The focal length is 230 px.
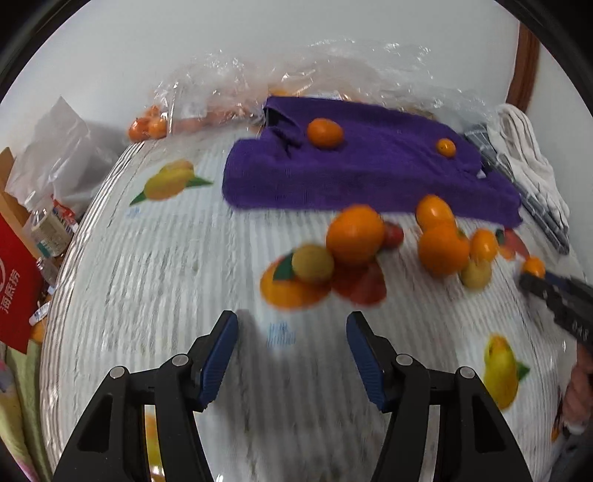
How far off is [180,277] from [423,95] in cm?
45.1

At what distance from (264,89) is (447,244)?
292 mm

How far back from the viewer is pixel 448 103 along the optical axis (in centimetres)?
26.6

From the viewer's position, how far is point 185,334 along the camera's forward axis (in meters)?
0.12

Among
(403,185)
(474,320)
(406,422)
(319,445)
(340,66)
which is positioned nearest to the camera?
(406,422)

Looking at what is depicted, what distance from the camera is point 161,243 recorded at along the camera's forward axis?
0.502ft

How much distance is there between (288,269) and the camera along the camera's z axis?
14.7 centimetres

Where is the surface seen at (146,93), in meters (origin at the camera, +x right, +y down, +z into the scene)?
(-0.282, -0.316, 0.285)

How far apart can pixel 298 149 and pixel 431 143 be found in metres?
0.23

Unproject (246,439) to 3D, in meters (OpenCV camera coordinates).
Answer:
(-0.023, 0.091, 0.085)

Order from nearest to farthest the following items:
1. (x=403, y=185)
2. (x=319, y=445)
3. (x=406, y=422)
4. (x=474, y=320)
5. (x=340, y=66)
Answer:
(x=406, y=422)
(x=319, y=445)
(x=474, y=320)
(x=403, y=185)
(x=340, y=66)

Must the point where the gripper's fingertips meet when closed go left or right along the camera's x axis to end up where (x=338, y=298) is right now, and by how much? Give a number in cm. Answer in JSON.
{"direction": "right", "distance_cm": 2.8}

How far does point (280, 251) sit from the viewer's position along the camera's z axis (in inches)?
6.10

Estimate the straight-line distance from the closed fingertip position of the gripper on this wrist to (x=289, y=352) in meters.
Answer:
0.02

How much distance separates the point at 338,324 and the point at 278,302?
37 millimetres

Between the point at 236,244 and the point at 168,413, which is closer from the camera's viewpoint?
the point at 168,413

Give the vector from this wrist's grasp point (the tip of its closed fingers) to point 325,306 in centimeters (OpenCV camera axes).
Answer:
(1.9, -0.6, 0.2)

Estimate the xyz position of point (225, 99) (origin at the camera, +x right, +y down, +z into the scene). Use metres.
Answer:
(-0.091, -0.213, 0.244)

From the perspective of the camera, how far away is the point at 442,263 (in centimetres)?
13.3

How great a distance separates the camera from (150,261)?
0.470 feet

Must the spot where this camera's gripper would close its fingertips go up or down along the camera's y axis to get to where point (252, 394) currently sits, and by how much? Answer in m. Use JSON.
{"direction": "down", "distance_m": 0.035}

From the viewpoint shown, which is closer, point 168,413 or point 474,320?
point 168,413

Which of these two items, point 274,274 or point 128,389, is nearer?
point 128,389

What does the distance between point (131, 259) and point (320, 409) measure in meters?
0.16

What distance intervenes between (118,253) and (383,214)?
8.80 inches

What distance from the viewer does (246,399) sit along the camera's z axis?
99 millimetres

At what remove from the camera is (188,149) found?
23.5 centimetres
